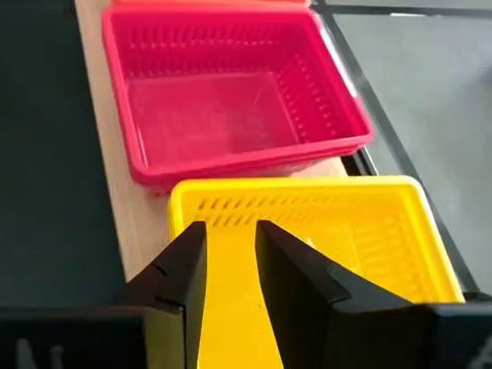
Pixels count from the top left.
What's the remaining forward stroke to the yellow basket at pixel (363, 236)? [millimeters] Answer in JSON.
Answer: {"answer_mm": 102}
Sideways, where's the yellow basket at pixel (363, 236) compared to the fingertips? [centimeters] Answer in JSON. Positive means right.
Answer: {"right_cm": 9.3}
